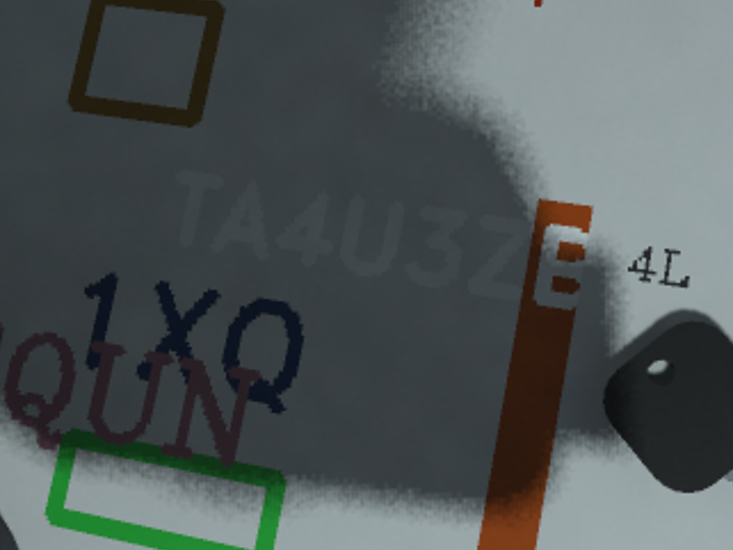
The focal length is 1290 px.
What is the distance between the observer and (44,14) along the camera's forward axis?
0.23 meters

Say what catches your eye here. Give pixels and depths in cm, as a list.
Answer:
- key (720, 439): 18.7 cm

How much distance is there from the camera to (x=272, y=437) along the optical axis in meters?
0.20

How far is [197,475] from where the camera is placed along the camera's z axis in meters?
0.21

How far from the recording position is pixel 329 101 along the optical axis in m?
0.21

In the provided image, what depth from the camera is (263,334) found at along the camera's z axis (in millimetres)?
208

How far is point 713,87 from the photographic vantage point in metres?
0.20
